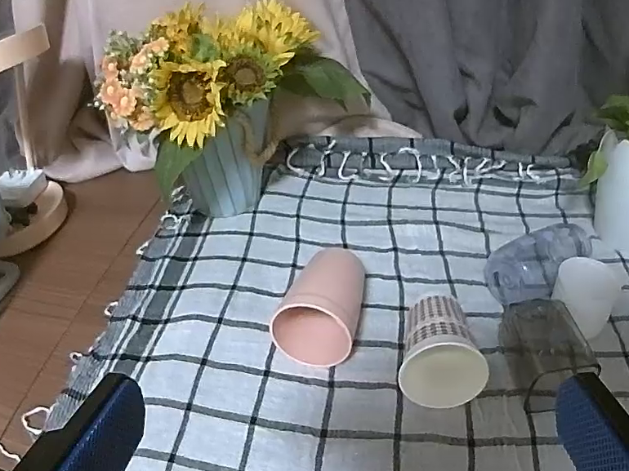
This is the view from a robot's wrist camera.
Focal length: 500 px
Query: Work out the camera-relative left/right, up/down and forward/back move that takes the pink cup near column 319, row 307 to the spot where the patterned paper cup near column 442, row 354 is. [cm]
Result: Right: 10.0 centimeters, down: 3.6 centimeters, back: 2.2 centimeters.
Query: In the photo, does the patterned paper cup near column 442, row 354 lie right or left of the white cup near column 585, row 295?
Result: Left.
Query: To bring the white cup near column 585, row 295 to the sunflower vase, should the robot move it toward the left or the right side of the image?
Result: Left.
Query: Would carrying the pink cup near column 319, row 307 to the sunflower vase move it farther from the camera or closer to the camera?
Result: Farther.
